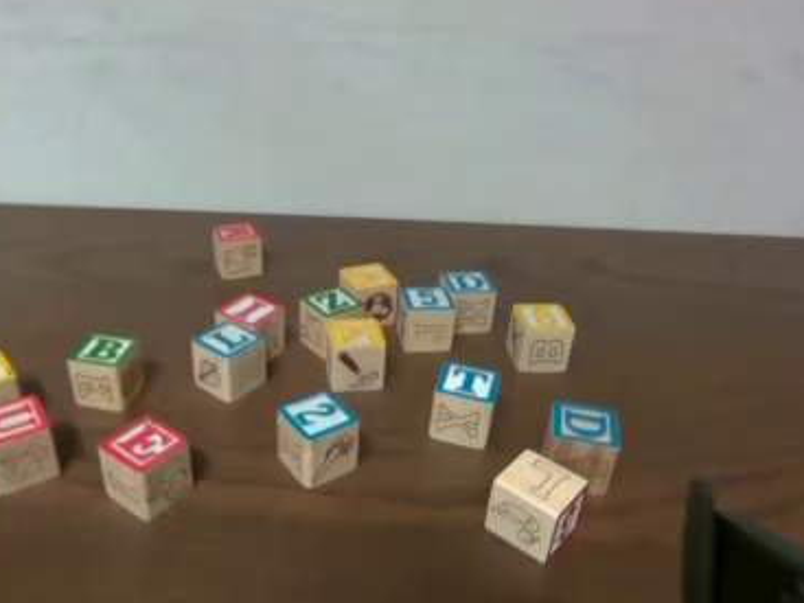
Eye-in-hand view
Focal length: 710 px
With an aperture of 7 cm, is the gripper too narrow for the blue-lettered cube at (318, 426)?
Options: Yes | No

No

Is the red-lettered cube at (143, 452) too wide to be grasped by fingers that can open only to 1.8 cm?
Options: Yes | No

Yes

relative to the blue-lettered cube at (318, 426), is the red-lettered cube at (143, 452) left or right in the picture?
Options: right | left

left

